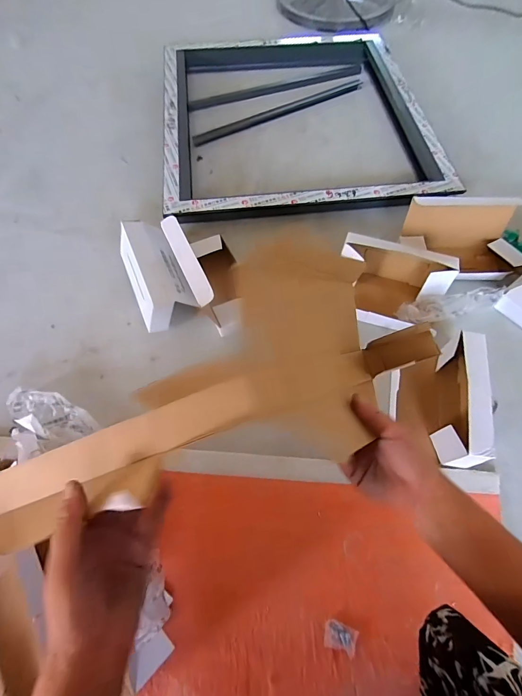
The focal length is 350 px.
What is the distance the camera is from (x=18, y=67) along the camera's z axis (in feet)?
3.76

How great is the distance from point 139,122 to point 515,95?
1153 millimetres

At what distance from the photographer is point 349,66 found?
1150 mm

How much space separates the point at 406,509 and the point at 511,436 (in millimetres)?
429

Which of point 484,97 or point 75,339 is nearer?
point 75,339

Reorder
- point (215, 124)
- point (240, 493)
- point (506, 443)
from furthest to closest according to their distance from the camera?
point (215, 124)
point (506, 443)
point (240, 493)

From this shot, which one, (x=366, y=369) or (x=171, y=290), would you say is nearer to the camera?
(x=366, y=369)

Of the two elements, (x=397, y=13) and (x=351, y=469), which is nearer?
(x=351, y=469)

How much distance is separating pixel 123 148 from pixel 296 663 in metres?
1.15

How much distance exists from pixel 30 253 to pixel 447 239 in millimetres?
951

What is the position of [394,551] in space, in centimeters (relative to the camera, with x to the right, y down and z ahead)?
(19.9, 30.4, 52.3)

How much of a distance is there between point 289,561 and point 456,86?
1.57 m

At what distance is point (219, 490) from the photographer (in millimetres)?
569

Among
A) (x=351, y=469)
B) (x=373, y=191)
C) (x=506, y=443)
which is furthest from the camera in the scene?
(x=373, y=191)

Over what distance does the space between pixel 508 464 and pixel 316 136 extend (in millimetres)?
951

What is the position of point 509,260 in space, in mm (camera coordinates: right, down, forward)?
(551, -193, 774)

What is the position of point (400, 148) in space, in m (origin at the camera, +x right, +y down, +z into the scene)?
(0.386, -0.552, 0.966)

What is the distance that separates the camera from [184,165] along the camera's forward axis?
34.16 inches

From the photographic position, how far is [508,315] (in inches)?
29.11

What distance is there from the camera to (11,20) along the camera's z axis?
129.5 cm

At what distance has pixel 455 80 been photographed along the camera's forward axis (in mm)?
1244

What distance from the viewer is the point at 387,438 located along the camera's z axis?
0.36 m

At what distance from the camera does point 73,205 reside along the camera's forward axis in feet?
2.84
